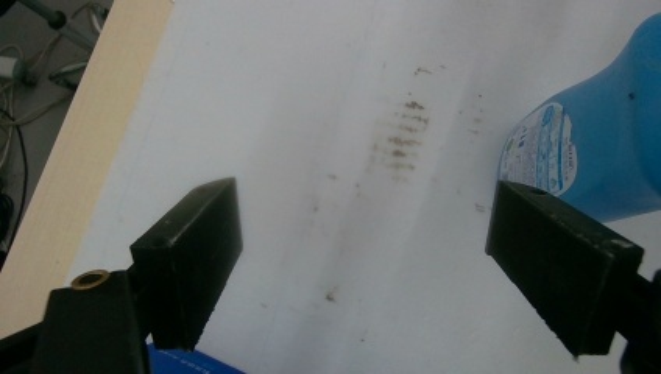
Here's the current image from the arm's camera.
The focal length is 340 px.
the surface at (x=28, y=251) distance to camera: 346 millimetres
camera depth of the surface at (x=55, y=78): 1122 millimetres
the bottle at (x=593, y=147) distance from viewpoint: 156 millimetres
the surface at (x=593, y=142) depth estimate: 156 millimetres
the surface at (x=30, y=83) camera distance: 1233 millimetres
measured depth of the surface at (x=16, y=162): 1204 millimetres
